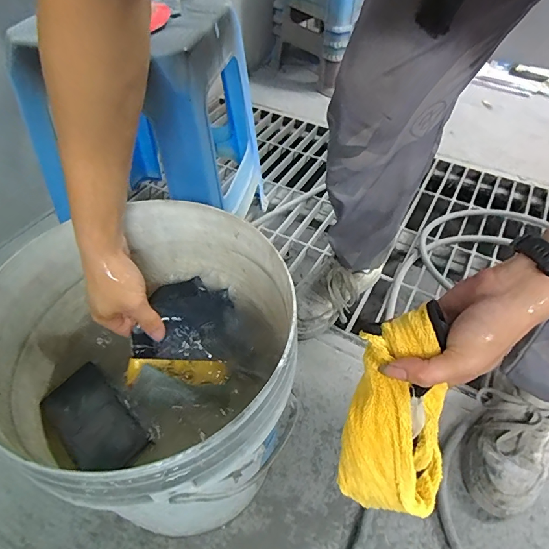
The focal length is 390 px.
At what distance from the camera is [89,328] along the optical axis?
1.628ft

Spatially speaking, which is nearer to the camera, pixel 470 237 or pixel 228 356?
pixel 228 356

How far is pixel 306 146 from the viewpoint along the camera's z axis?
4.081 feet

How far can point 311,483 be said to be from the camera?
606 mm

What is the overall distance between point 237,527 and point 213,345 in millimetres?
288

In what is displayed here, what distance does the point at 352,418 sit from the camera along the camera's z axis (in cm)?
34.6

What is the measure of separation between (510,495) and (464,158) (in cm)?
94.0

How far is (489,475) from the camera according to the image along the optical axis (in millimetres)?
578

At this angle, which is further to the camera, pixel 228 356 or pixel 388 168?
pixel 388 168

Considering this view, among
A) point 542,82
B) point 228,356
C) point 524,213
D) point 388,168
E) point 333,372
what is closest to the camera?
point 228,356

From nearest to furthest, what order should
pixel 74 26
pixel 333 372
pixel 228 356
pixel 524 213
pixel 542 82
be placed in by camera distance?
1. pixel 74 26
2. pixel 228 356
3. pixel 333 372
4. pixel 524 213
5. pixel 542 82

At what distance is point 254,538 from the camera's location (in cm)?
55.5

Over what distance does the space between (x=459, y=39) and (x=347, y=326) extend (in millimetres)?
530

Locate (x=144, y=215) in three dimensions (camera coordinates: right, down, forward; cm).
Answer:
(-15.5, -7.1, 46.6)

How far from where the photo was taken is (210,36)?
59.3cm

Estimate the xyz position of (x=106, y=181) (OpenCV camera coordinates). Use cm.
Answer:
(-15.8, -8.8, 36.7)

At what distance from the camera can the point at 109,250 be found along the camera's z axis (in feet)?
1.281

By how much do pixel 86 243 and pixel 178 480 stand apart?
0.232 metres

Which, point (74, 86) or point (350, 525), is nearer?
point (74, 86)

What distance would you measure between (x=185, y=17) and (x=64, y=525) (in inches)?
30.29

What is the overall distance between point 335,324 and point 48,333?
51.4 centimetres

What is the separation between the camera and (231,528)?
559 millimetres

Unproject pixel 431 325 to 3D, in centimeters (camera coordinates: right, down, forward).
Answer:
(13.0, 4.2, 32.8)
